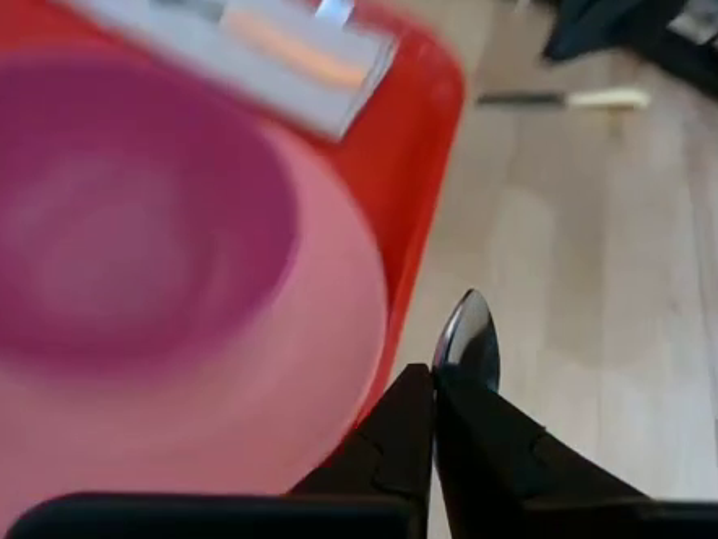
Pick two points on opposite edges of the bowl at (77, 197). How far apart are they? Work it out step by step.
Real span ≈ 14.0 cm
Edges: (75, 51), (75, 364)
Span in pixels = 364 - 51 = 313 px
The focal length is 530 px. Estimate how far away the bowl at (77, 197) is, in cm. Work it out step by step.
Distance from the camera = focal length * real span / span in pixels = 530 * 14.0 / 313 = 23.7 cm
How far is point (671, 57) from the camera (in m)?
0.599
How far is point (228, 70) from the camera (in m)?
0.356
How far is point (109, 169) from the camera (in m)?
0.256
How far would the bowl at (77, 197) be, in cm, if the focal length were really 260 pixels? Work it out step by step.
Distance from the camera = focal length * real span / span in pixels = 260 * 14.0 / 313 = 11.6 cm
